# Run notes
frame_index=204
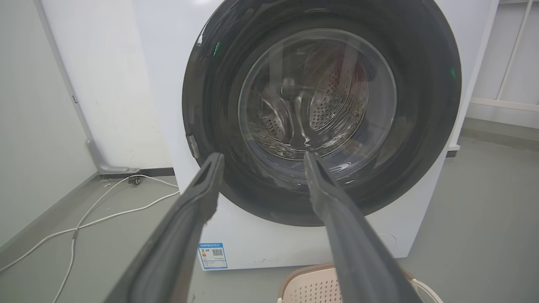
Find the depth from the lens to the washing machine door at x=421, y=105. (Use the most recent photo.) Roughly 363 millimeters.
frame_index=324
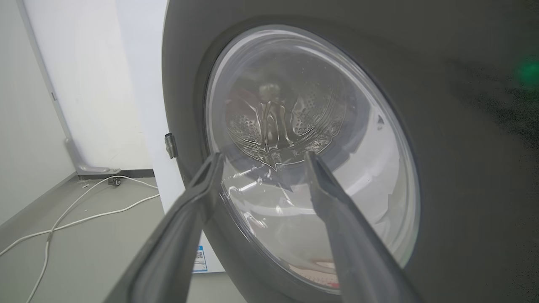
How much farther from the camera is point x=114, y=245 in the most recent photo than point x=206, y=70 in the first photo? 380 millimeters.
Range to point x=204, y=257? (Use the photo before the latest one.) Roughly 571 millimeters.
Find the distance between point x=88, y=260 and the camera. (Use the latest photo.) Roughly 663 millimeters.
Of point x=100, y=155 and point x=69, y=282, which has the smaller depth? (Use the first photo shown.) Point x=69, y=282.
